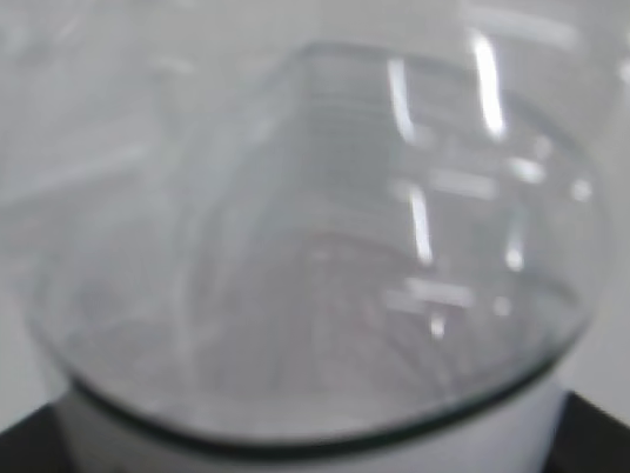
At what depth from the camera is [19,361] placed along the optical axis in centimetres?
39.9

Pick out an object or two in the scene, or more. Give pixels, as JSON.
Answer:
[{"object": "bottle", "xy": [312, 234]}]

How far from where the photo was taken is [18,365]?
399 millimetres

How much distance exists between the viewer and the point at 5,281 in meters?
0.408

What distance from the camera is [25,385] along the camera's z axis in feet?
1.300
